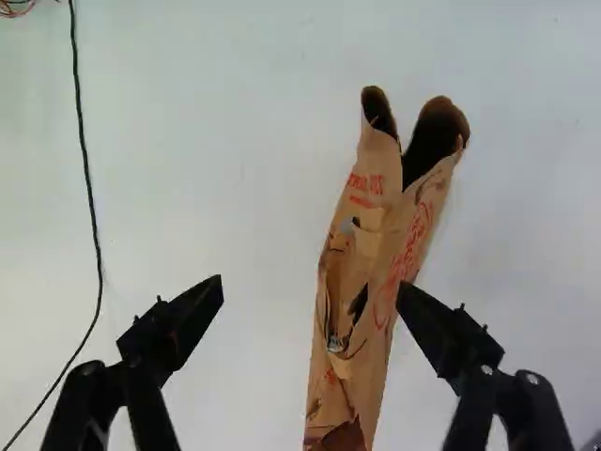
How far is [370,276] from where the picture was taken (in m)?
0.189

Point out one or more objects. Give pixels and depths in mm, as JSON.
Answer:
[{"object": "brown paper bag", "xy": [376, 254], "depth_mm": 186}, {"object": "floor", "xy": [235, 140], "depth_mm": 544}]

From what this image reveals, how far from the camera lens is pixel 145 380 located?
0.095 m

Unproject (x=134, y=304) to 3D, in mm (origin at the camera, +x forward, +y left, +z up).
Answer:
(743, 586, -238)

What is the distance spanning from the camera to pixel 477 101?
40.3 cm

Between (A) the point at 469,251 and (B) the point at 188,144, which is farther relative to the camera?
(B) the point at 188,144

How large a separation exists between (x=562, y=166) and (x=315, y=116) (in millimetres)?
471

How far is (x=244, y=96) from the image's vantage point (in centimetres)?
51.8

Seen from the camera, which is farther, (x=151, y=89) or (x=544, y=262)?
(x=151, y=89)

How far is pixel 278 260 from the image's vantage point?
22.36 inches

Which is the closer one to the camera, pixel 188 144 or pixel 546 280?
pixel 546 280

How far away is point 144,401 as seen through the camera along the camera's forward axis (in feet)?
0.284

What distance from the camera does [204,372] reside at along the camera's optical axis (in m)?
0.710

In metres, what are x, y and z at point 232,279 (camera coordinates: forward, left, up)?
(0.616, 0.211, -0.125)

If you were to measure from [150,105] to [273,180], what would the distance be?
40.7cm

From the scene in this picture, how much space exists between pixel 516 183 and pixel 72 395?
1.978ft

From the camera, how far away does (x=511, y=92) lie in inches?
15.22

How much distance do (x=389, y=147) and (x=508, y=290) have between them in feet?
1.527
